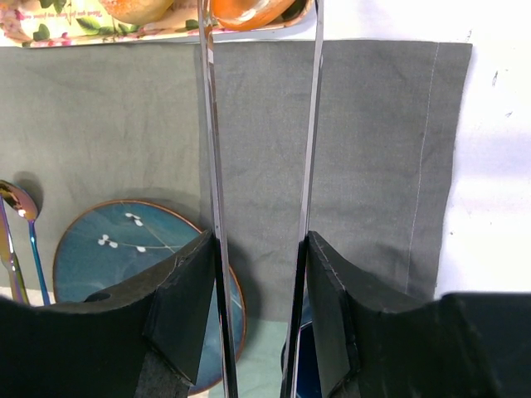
Should the camera swing left or right to bring the bread at (141,16) toward the centre of the view?
Left
If someone wants to set a spoon beside the bread at (141,16) on the side opposite the gripper, which side, left or right, in the camera's view should they use?
Left
